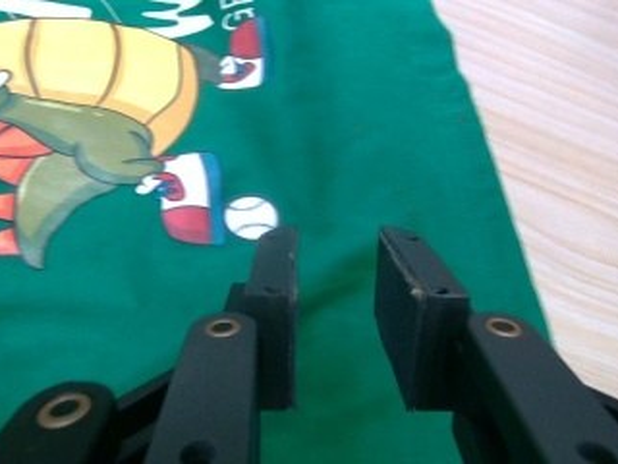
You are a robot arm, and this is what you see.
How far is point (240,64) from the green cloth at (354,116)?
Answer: 2 inches
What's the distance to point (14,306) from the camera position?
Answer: 5 inches
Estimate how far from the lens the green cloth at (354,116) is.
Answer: 7 inches
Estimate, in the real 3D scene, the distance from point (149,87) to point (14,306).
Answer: 4 inches
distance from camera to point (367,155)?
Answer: 7 inches
